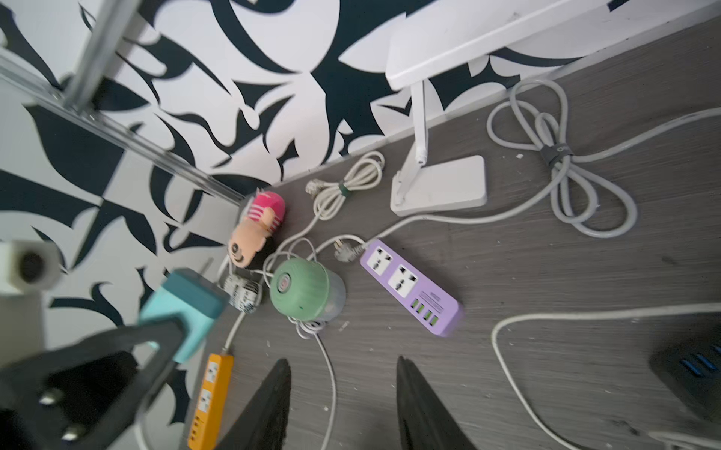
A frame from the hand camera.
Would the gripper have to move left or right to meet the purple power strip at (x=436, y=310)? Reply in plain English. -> Measured against the claw, the purple power strip at (x=436, y=310) lies right.
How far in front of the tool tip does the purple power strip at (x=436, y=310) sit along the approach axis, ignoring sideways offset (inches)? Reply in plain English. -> The purple power strip at (x=436, y=310) lies ahead of the gripper tips, along the gripper axis, by 7.1 in.
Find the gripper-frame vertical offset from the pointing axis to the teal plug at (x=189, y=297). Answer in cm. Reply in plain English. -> The gripper's vertical error to the teal plug at (x=189, y=297), expressed in its own frame, is 2.0 cm down.
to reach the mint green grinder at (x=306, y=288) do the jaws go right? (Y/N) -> N
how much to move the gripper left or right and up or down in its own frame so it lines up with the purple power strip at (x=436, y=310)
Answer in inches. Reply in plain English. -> In the gripper's own frame, pointing the fingers straight at the purple power strip at (x=436, y=310) calls for a shift of 4.4 in right and 5.6 in down.
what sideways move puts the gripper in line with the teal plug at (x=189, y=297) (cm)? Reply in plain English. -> The side offset from the fingertips to the teal plug at (x=189, y=297) works out to 10.1 cm left.
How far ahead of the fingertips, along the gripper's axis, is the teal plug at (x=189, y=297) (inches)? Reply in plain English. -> Moving straight along its axis, the tool tip reaches the level of the teal plug at (x=189, y=297) after 2.4 in.
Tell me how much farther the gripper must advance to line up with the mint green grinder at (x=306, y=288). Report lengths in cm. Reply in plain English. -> The forward offset of the mint green grinder at (x=306, y=288) from the gripper's fingertips along the gripper's axis is 22.5 cm.
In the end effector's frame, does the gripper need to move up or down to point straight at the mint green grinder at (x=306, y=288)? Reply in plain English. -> In the gripper's own frame, the vertical direction toward the mint green grinder at (x=306, y=288) is down.
